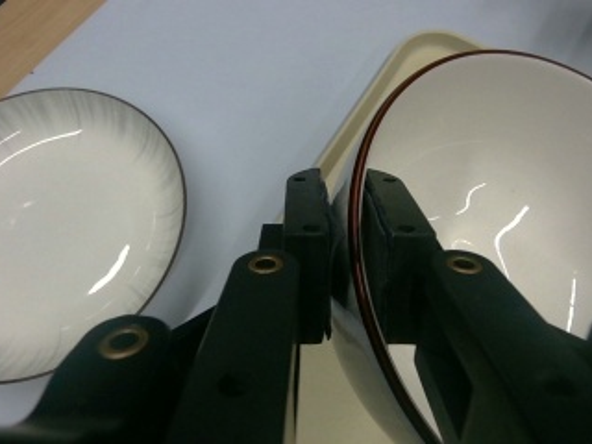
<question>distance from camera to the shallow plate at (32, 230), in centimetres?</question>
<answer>26.6</answer>
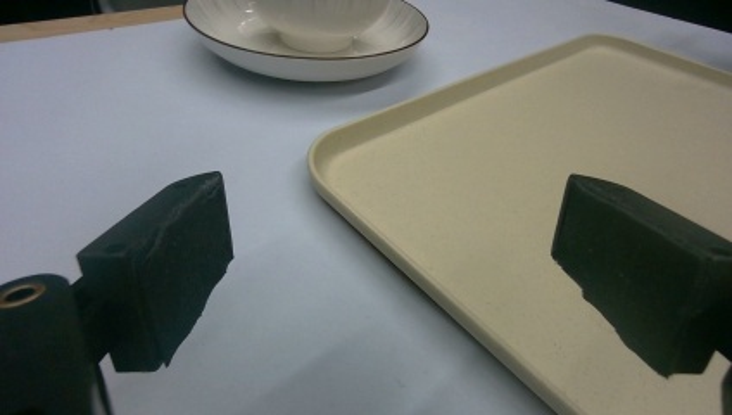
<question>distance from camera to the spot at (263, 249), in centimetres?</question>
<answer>15.7</answer>
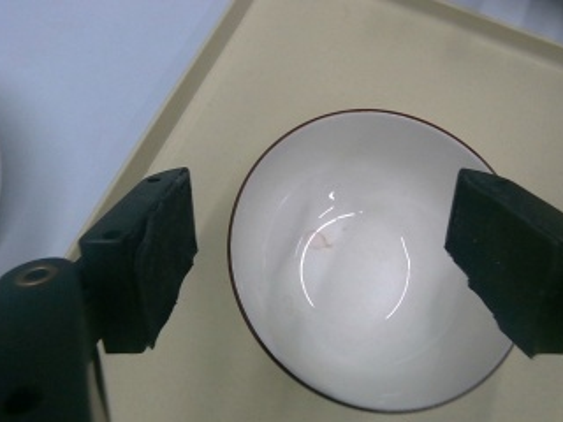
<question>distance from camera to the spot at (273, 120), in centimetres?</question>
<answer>23.4</answer>
